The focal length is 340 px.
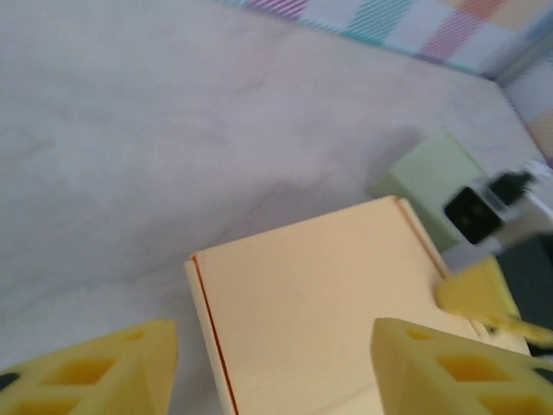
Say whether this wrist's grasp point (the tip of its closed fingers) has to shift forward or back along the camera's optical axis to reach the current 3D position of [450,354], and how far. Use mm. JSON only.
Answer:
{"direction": "back", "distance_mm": 23}

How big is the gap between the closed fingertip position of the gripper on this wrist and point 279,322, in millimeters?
95

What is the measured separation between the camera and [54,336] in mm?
204

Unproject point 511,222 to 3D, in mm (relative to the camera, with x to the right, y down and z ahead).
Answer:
(179, 10, 251)

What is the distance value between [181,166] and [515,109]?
776 millimetres

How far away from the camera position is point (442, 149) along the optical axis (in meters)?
0.41

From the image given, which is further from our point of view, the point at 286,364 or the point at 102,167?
the point at 102,167

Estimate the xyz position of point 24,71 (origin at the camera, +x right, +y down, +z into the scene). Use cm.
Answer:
(-20.3, -11.3, 27.6)

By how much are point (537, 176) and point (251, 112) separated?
26.1 centimetres

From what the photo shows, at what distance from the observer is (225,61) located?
1.261ft

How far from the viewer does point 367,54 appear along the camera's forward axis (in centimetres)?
53.5

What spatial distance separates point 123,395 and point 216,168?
260 mm

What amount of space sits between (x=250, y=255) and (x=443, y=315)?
121 mm

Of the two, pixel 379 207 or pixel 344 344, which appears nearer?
pixel 344 344

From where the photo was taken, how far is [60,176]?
249 millimetres

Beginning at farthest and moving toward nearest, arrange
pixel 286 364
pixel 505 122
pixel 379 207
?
pixel 505 122, pixel 379 207, pixel 286 364

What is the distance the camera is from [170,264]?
25.4 cm

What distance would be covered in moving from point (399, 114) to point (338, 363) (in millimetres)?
408

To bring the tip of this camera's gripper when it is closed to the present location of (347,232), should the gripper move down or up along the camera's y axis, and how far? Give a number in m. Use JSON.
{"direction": "up", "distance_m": 0.020}

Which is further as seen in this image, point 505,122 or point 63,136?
point 505,122

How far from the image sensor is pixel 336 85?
0.46 m

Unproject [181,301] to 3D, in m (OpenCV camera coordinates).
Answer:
(-0.066, 0.067, 0.245)

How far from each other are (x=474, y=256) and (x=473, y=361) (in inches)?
15.74

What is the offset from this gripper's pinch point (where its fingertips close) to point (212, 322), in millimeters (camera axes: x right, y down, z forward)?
(-32, 26, 90)

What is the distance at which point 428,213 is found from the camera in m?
0.35

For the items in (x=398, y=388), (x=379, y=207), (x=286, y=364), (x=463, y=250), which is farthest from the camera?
(x=463, y=250)

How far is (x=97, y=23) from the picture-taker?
1.087 feet
